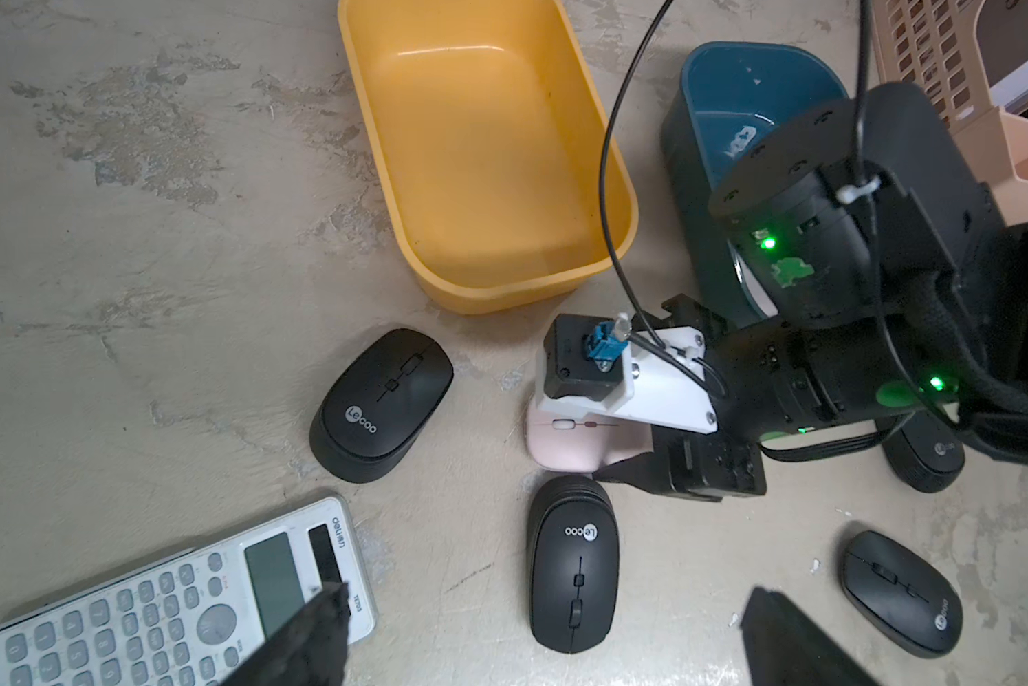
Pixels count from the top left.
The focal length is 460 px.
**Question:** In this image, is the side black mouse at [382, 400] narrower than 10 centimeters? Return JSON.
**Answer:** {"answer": true}

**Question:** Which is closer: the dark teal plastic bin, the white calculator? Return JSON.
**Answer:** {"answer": "white calculator"}

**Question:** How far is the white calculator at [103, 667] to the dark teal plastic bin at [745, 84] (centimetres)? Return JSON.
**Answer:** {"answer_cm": 57.1}

